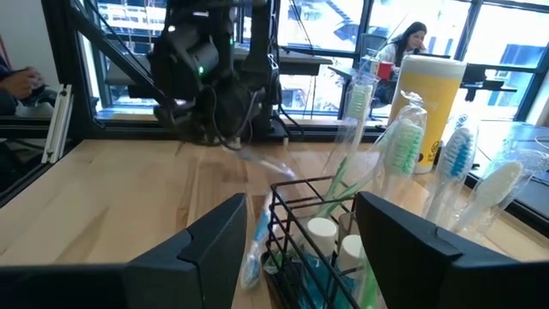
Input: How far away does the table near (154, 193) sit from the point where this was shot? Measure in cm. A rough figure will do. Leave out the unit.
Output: 40
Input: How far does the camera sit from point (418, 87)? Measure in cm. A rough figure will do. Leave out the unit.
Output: 49
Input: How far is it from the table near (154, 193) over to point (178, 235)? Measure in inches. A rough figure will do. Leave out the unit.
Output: 15
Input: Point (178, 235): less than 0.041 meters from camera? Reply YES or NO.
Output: NO
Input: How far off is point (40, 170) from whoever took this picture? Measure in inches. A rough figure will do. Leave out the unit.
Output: 17
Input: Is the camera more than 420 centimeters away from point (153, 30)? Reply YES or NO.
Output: NO
